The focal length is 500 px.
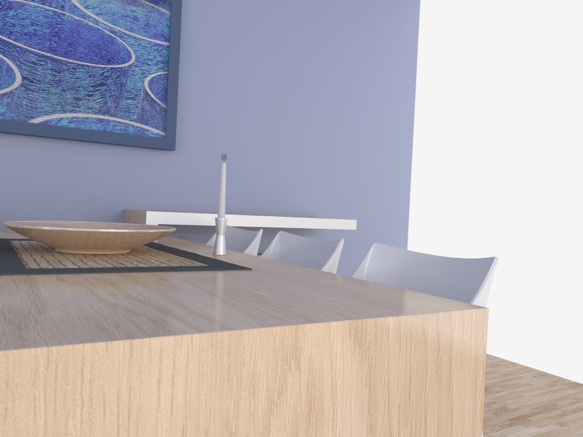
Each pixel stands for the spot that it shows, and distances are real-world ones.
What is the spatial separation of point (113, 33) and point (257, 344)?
2529mm

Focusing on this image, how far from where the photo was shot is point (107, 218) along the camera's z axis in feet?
9.21

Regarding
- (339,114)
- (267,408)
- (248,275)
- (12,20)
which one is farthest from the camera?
(339,114)

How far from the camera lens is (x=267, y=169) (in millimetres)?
3312

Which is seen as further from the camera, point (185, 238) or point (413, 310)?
point (185, 238)

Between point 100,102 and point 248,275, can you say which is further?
point 100,102

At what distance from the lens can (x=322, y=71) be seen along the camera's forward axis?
351 centimetres

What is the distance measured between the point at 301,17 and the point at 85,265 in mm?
2687

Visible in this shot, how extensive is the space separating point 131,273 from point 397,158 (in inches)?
120

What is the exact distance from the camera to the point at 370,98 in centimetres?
373

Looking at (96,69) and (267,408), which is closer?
(267,408)

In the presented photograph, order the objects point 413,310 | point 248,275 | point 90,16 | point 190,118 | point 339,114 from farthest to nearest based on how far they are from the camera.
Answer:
point 339,114 > point 190,118 > point 90,16 > point 248,275 > point 413,310

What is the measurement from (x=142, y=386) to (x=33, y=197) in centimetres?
235

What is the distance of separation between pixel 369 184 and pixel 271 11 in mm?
1386

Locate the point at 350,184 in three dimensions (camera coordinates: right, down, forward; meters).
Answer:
(0.43, -0.25, 3.67)

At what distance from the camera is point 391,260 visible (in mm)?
1504

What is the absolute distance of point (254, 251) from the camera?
2175 mm

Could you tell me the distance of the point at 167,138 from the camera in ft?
9.49

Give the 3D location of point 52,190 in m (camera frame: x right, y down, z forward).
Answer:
(-1.26, -0.15, 2.66)

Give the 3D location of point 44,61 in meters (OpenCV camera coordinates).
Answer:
(-1.25, -0.80, 2.55)

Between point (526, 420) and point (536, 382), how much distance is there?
2.02 ft

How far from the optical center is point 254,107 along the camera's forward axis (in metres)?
3.25

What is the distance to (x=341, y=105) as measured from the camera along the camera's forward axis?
3599mm
